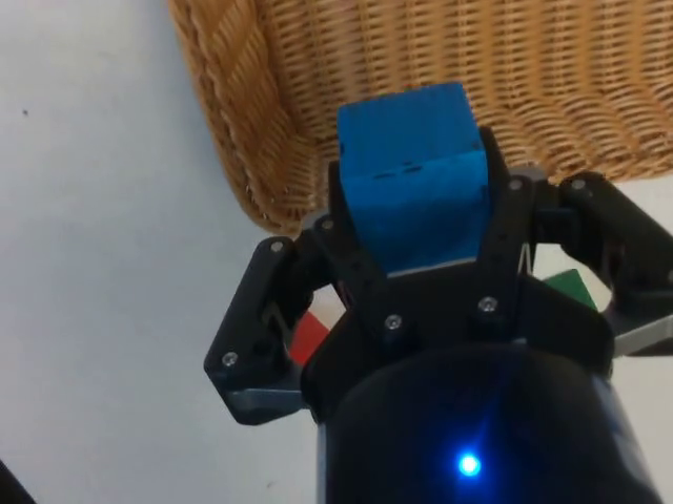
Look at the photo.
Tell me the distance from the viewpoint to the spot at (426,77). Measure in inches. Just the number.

13.9

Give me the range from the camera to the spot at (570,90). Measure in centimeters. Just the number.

36.2

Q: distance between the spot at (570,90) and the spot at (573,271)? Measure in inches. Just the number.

5.8

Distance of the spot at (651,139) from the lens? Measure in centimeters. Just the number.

34.7

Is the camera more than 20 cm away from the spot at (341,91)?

Yep

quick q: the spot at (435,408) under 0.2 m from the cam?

Yep

